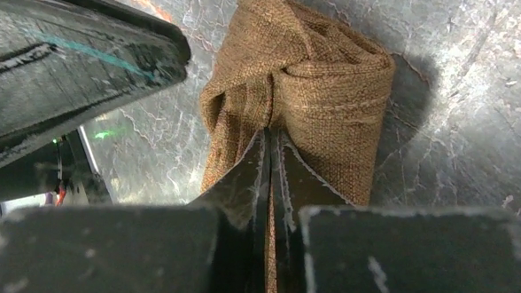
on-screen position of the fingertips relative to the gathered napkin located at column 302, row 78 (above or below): below
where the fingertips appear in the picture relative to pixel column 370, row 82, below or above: below
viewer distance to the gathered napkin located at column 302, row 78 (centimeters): 11.3
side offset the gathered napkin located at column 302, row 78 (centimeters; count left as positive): -0.9
